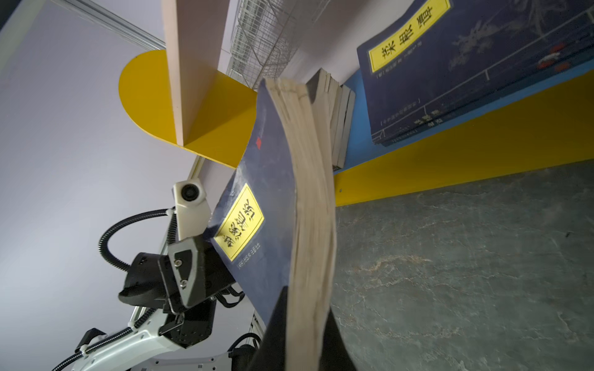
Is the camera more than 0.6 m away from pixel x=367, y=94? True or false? false
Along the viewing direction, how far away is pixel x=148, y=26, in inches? about 26.7 in
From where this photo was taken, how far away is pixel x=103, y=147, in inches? about 25.9 in
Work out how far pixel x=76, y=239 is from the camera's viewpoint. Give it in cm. about 61.5 cm
